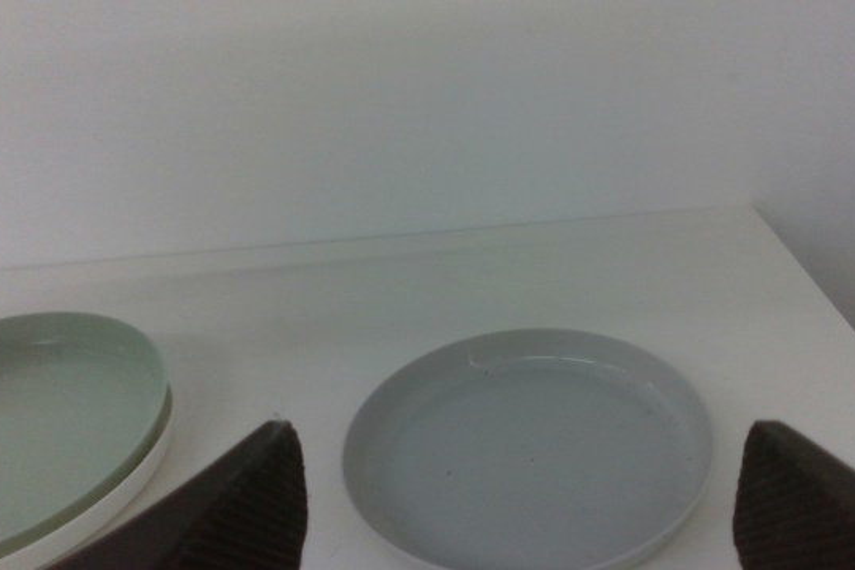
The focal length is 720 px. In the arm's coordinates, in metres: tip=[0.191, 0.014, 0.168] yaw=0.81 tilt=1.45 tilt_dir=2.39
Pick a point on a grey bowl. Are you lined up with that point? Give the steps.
Grey bowl: pixel (528, 444)
Spot straight below the gripper: below the image
Offset right in the image ≈ 0.004 m
Offset up in the image ≈ 0.206 m
Image right, in the arm's axes = (cos(yaw), sin(yaw)) = (cos(0.81), sin(0.81)) = (0.689, 0.724)
Image up, in the arm's axes = (-sin(yaw), cos(yaw)) = (-0.724, 0.689)
Move = offset right × image right + offset up × image up = 0.004 × (0.689, 0.724) + 0.206 × (-0.724, 0.689) = (-0.146, 0.145) m
Target = tip + move = (0.191, 0.014) + (-0.146, 0.145) = (0.045, 0.159) m
Length of the move = √((-0.146)² + 0.145²) = 0.206 m
Lined up (within 0.02 m)? 0.206 ≥ 0.02, so no
